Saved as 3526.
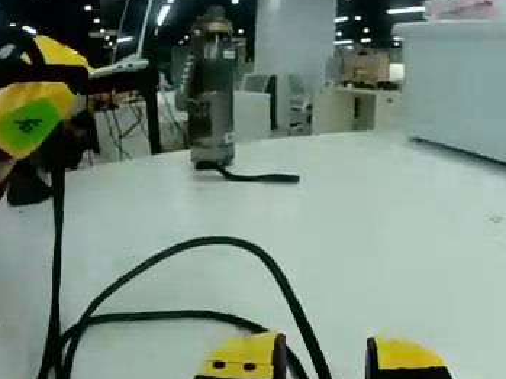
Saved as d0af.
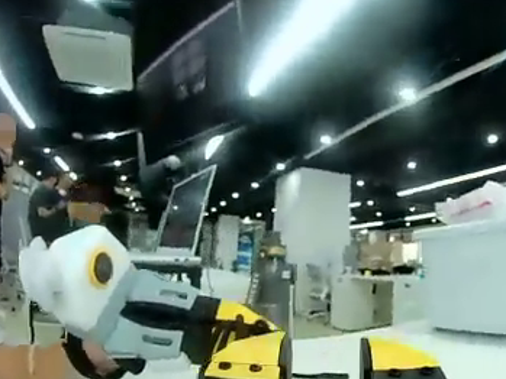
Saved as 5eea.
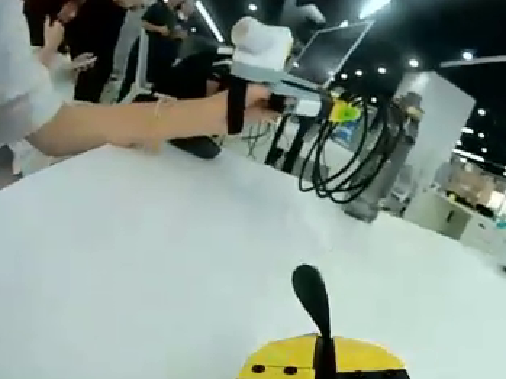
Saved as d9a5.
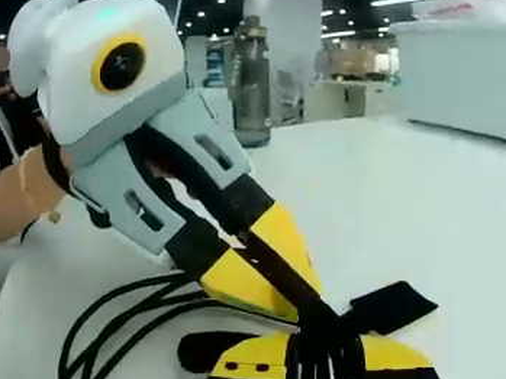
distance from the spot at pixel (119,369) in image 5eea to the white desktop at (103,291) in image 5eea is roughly 2.0 inches
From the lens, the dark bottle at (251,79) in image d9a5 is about 20.3 inches away.
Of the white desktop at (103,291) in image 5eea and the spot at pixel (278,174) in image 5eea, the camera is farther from the spot at pixel (278,174) in image 5eea.
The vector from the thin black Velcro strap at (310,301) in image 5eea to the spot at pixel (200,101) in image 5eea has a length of 12.6 inches.
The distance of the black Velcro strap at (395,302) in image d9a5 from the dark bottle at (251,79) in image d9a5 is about 17.7 inches.
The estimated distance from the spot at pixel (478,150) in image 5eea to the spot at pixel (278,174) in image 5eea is 218.8 inches.
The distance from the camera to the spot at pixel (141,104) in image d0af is 45.2 inches.
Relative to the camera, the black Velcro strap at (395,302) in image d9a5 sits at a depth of 6.4 inches.
